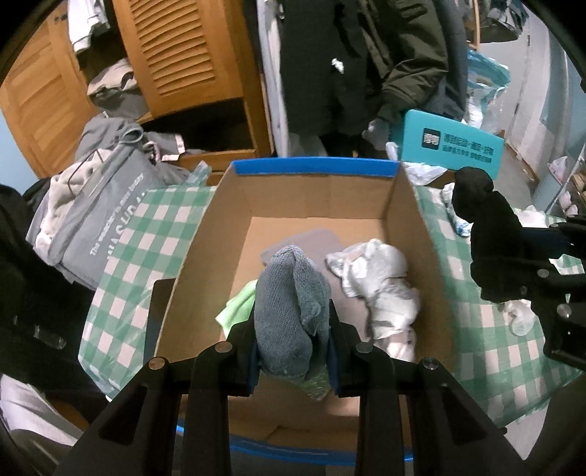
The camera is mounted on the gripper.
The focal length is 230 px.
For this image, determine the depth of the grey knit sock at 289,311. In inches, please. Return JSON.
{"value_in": 3}
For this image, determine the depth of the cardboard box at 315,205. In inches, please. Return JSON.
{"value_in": 13}
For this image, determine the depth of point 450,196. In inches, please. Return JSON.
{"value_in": 12}
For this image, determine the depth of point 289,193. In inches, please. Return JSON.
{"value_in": 12}
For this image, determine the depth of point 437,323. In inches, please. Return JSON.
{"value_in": 6}
